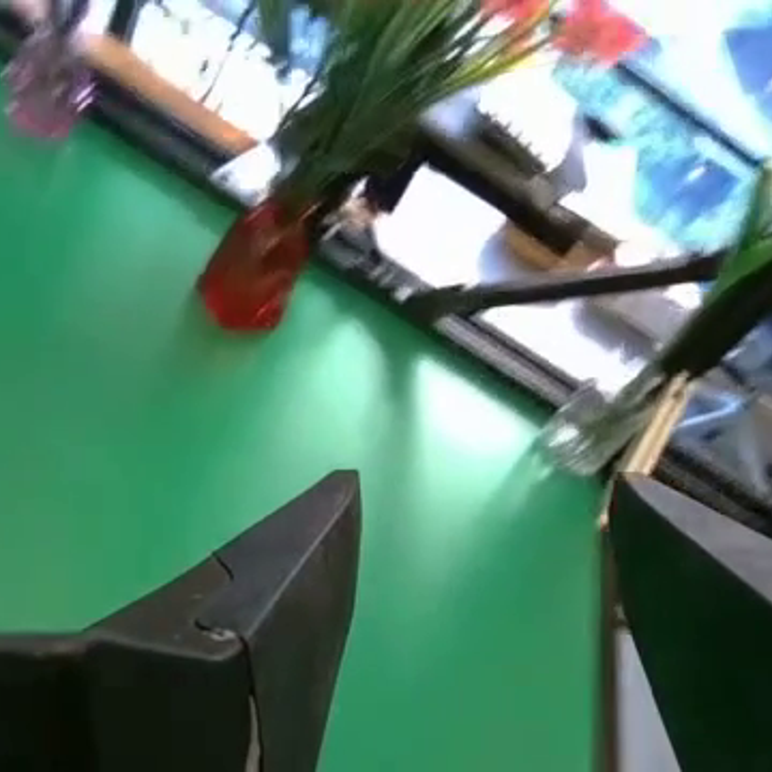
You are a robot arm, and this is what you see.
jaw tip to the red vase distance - 42 centimetres
